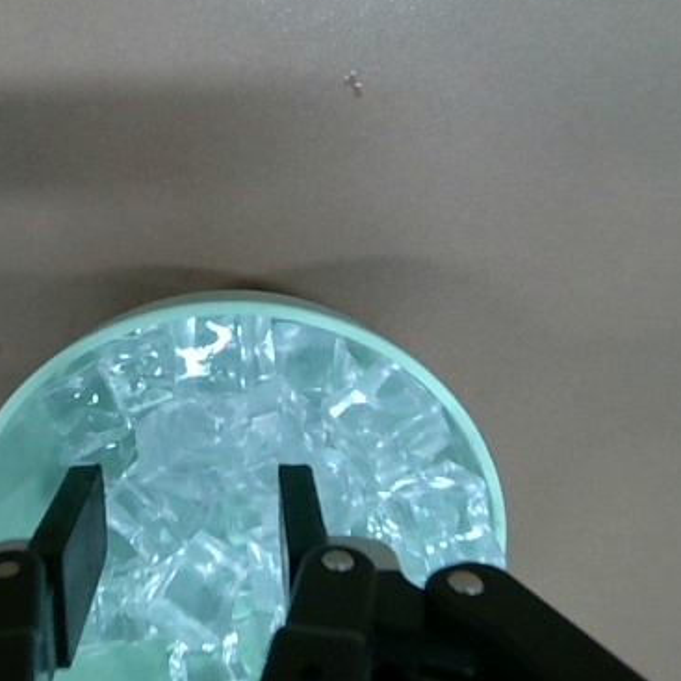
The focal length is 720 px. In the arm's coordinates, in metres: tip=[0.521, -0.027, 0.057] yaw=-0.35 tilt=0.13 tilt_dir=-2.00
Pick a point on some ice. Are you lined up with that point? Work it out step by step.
Ice: pixel (251, 444)
Going straight down, the gripper lands at: (193, 456)
Gap right in the image ≈ 0.015 m
Gap up in the image ≈ 0.003 m
Image right, in the arm's axes = (cos(yaw), sin(yaw)) = (cos(-0.35), sin(-0.35)) = (0.939, -0.343)
Image up, in the arm's axes = (-sin(yaw), cos(yaw)) = (0.343, 0.939)
Move = gap right × image right + gap up × image up = 0.015 × (0.939, -0.343) + 0.003 × (0.343, 0.939) = (0.015, -0.002) m
Goal = tip + move = (0.521, -0.027) + (0.015, -0.002) = (0.536, -0.029) m
Length of the move = √(0.015² + (-0.002)²) = 0.015 m
Lined up (within 0.02 m)? 0.015 < 0.02, so yes
